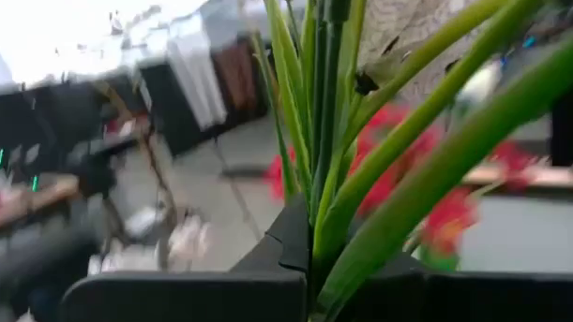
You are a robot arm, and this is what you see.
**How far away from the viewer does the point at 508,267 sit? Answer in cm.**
48.3

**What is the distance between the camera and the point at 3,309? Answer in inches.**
66.6

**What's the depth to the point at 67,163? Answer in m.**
2.559

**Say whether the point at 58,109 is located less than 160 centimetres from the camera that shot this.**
no

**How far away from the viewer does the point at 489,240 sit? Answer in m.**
0.548

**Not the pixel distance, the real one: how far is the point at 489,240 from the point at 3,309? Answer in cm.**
237.6

